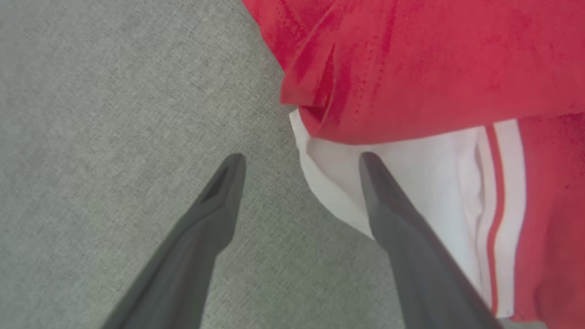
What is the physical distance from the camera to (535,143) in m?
0.109

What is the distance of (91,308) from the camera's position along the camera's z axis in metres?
0.163

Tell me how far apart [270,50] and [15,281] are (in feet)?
0.638

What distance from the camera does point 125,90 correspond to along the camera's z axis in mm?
154

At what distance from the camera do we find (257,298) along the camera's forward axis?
0.146 metres

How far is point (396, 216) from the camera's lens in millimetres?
77

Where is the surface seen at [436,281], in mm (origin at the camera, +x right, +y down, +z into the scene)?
(31, 25, 62)

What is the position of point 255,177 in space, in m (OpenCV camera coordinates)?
(-0.018, 0.006, 0.143)

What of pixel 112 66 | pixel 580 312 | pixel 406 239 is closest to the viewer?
pixel 406 239

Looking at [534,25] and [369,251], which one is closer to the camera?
[534,25]

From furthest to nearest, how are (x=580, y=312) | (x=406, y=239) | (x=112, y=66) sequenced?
1. (x=112, y=66)
2. (x=580, y=312)
3. (x=406, y=239)

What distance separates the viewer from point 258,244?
144 mm

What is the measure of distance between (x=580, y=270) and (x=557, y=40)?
0.092 metres

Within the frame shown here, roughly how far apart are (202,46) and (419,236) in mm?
132

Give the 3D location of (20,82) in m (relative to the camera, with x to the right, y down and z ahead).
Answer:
(-0.160, -0.048, 0.171)

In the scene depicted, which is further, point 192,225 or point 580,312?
point 580,312

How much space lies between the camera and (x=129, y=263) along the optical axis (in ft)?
0.515

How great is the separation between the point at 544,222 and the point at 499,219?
18 millimetres

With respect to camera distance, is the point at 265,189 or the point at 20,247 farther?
the point at 20,247

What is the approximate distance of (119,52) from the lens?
0.506 feet

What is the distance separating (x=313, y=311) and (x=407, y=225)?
0.090 meters

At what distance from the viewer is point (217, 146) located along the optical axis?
145 millimetres

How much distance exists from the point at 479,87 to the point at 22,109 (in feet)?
0.762
